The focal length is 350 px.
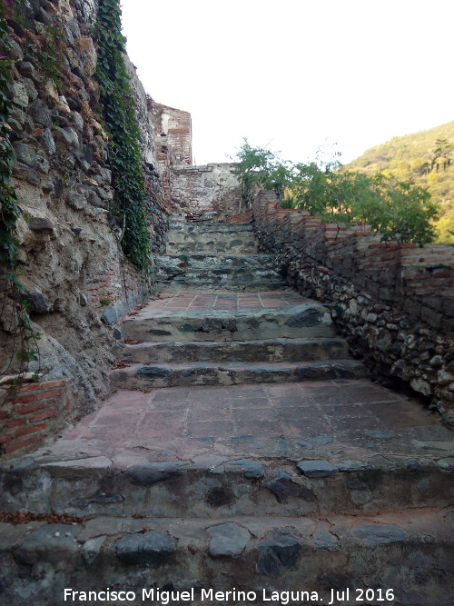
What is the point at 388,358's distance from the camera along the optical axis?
2695 millimetres

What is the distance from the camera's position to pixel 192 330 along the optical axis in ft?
11.5

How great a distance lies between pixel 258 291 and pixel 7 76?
3.87 metres

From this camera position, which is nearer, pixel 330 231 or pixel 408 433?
pixel 408 433

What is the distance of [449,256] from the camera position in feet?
7.73

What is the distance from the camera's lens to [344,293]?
3510 millimetres

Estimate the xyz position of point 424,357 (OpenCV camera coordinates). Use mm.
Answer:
(1317, 363, 2332)

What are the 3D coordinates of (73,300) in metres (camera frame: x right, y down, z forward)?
(-1.14, -0.02, 2.59)

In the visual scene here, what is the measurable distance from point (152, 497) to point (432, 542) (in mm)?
1308

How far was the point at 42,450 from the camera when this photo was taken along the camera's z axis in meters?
1.94

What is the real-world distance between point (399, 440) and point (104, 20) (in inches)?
178

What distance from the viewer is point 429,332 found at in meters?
2.32

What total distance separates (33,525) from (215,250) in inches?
225

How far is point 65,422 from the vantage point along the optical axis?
2199mm

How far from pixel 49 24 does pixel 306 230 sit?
10.9ft

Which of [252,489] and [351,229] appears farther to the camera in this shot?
[351,229]

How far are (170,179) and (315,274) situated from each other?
6.49 meters

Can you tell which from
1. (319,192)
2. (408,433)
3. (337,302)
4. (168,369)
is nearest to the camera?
(408,433)

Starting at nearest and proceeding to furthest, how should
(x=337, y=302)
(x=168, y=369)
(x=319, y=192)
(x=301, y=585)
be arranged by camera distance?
(x=301, y=585)
(x=168, y=369)
(x=337, y=302)
(x=319, y=192)

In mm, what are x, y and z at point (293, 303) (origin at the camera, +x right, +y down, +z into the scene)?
(796, 11, 4172)

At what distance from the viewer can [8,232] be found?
189 centimetres

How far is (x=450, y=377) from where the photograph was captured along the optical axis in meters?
2.14

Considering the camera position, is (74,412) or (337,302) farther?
(337,302)
